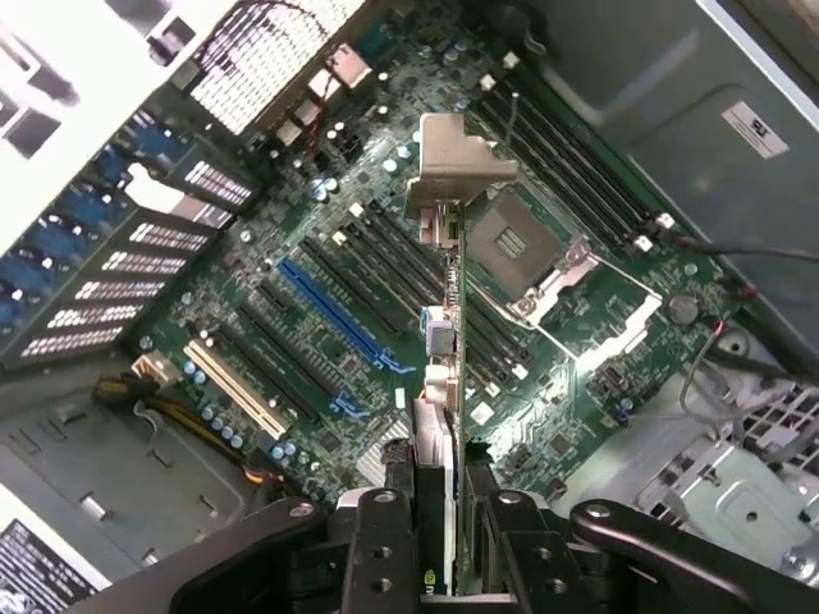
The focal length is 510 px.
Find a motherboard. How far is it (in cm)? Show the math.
Pixel: (288, 331)
Edge pixels: (277, 466), (586, 128)
Size in the image = √((586 − 277)² + (466 − 128)²) = 458 px
Physical size ≈ 30.8 cm
Depth = focal length × physical size / size in the image = 510 × 30.8 / 458 = 34.3 cm
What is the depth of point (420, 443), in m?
0.15
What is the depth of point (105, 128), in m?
0.19
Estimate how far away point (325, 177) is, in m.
0.34
